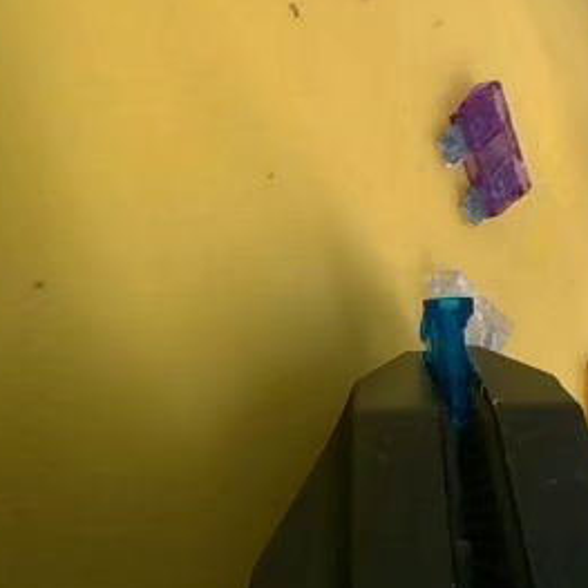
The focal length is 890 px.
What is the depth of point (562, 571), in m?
0.062
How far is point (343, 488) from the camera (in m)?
0.072
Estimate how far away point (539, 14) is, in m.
0.172
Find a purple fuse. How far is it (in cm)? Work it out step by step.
Pixel: (481, 137)
Endpoints: (465, 101), (501, 212)
Apparent span = √((501 − 465)² + (212 − 101)²) = 117 px
Real span ≈ 1.8 cm
Distance from the camera = focal length × real span / apparent span = 890 × 1.8 / 117 = 13.7 cm
